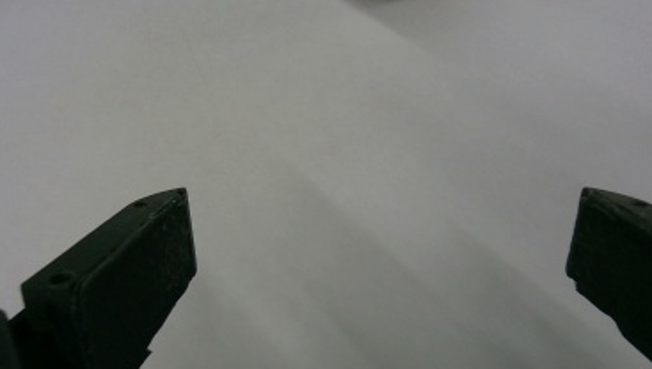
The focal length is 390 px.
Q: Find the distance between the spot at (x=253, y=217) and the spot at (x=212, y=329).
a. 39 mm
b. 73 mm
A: a. 39 mm
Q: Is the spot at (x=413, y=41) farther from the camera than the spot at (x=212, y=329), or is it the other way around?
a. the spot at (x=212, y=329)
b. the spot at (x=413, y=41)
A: b. the spot at (x=413, y=41)
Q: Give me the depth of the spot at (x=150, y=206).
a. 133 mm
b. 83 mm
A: b. 83 mm
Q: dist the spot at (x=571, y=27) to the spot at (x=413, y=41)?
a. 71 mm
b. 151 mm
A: a. 71 mm
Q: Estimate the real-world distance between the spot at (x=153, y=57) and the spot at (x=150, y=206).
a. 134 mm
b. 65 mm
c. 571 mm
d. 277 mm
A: a. 134 mm
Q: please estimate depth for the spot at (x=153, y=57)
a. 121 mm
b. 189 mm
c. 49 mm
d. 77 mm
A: b. 189 mm
